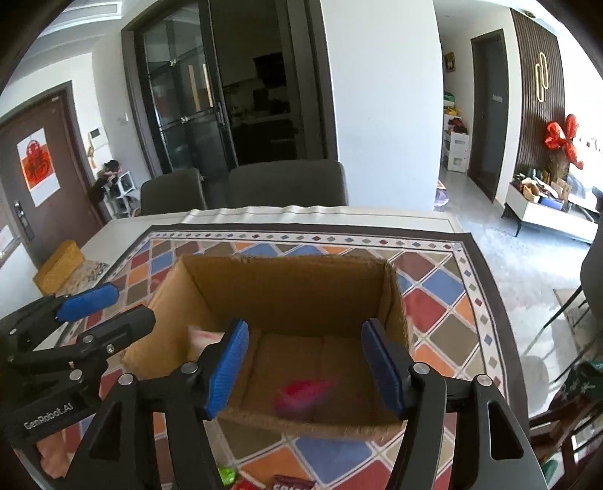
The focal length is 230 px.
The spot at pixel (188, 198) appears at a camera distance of 81.3 cm.
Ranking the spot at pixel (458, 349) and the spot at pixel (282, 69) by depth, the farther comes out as the spot at pixel (282, 69).
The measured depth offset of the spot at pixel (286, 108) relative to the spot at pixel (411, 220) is 234.3 cm.
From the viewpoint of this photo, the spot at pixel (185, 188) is 80.4 cm away.
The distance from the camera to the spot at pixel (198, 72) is 108.4 cm.
